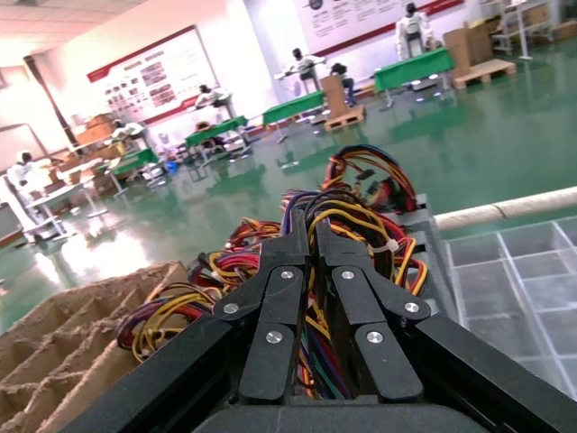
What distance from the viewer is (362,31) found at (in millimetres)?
7139

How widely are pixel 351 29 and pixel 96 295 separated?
7.57 metres

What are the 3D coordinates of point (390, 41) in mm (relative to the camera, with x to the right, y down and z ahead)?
(1862, -3202, 7210)

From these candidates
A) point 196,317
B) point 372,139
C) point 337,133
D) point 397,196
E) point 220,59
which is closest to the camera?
point 196,317

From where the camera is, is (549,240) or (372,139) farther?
(372,139)

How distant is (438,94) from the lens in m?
6.20

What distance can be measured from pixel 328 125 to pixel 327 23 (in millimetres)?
2073

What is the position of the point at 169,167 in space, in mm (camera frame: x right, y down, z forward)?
(-2564, -1049, 8395)

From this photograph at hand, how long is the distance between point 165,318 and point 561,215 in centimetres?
56.4

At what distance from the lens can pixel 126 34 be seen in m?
7.76

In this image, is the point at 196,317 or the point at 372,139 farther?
the point at 372,139

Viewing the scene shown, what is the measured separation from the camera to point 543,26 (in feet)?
20.69

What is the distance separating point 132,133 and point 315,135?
4165 mm

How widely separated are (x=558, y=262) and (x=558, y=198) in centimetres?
9.2

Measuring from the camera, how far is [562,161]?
113.29 inches

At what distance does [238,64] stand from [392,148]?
14.225 ft

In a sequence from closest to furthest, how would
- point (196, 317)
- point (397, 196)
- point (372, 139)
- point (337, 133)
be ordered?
point (196, 317) → point (397, 196) → point (372, 139) → point (337, 133)

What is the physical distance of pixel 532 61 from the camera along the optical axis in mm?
5954

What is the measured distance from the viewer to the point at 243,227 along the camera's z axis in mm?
580

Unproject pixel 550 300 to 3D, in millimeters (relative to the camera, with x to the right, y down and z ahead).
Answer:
(314, 101, 471)

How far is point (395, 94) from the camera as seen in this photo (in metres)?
7.38

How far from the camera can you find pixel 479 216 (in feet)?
1.98
